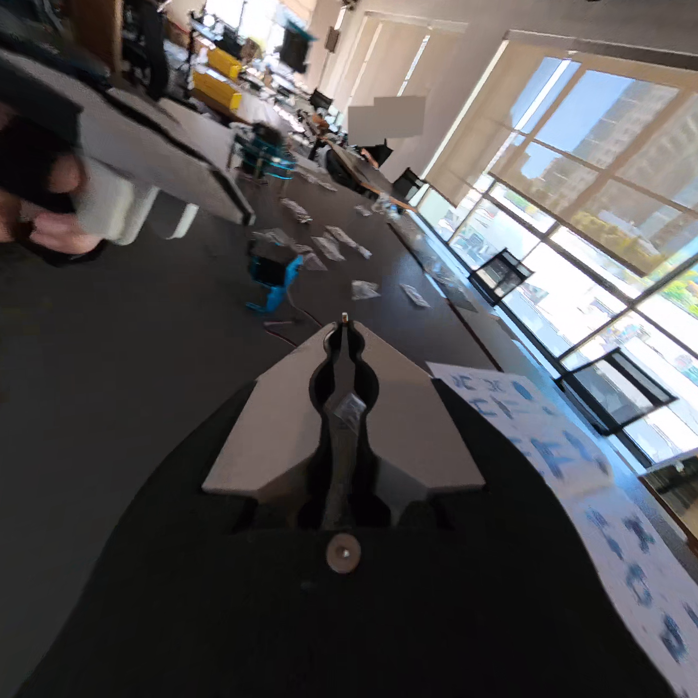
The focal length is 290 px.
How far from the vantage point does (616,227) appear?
2.942 metres

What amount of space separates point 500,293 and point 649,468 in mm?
1767

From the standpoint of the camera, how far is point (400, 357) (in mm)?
107

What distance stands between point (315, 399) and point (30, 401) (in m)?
0.189

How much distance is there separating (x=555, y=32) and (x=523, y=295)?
2984 mm

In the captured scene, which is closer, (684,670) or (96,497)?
(96,497)

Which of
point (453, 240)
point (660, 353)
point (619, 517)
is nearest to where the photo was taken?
point (619, 517)

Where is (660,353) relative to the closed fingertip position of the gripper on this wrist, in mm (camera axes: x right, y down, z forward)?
(2765, 57, 2446)

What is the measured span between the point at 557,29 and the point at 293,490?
5.459 m

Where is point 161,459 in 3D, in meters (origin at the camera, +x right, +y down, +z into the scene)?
(-0.115, 0.068, 0.180)

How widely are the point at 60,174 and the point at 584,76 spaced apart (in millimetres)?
5110

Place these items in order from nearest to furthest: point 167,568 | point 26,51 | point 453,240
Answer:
point 167,568, point 26,51, point 453,240

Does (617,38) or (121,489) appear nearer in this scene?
(121,489)

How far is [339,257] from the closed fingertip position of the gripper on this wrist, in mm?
391

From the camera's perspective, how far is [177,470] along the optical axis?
0.068m

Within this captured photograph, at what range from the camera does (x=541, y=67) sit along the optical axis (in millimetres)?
3594

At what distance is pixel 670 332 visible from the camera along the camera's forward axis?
2554 millimetres

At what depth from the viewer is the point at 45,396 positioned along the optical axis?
0.566 ft

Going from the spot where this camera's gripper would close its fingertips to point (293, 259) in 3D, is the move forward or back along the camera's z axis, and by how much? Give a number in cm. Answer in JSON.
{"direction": "forward", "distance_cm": 14.9}

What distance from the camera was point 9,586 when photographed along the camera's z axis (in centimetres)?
12.2

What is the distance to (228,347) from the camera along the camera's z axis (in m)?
0.265

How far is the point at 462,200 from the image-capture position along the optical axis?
453.1cm

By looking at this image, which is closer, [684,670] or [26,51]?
[26,51]

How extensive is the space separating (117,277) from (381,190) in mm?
3148

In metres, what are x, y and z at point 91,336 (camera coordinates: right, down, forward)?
(-0.185, -0.009, 0.210)

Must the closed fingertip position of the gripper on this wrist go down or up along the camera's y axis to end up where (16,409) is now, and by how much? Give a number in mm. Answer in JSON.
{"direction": "down", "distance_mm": 47}

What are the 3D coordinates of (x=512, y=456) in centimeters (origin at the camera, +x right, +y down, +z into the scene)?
(4.0, 2.6, 7.1)
